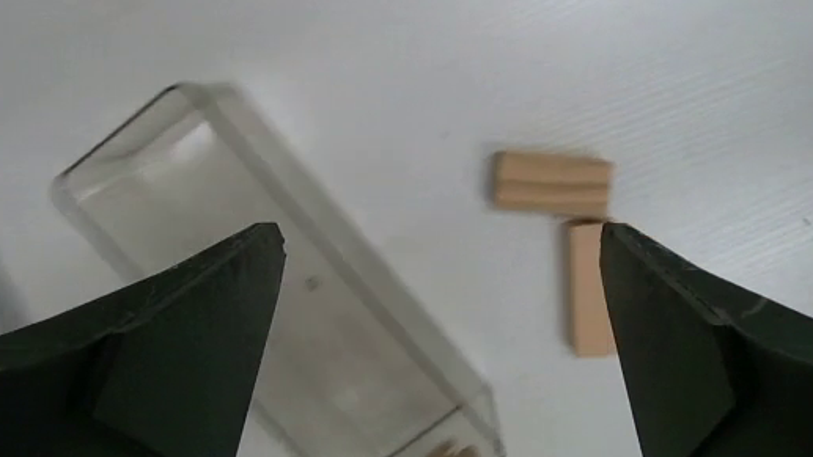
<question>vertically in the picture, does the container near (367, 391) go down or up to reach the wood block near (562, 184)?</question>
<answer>up</answer>
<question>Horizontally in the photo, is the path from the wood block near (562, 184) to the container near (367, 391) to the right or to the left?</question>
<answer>left</answer>
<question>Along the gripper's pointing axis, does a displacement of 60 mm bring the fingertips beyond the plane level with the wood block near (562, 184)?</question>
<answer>no</answer>
